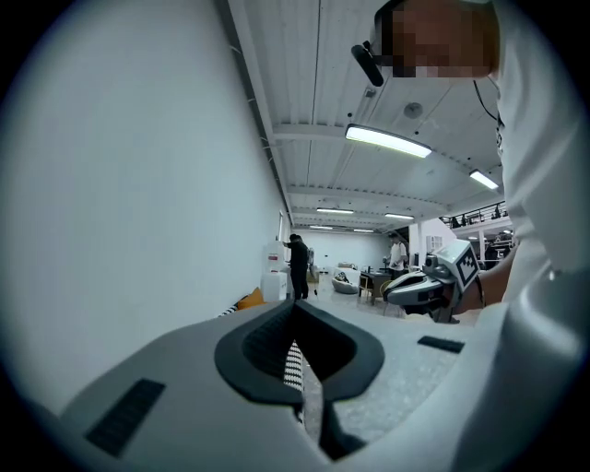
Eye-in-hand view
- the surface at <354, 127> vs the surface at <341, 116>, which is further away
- the surface at <341, 116>
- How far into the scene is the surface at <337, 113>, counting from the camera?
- around 1.4 m
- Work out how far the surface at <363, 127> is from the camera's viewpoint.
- around 1.2 m
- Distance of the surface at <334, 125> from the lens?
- around 1.6 m
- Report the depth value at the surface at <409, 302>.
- around 0.2 m
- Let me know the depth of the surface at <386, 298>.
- around 0.2 m
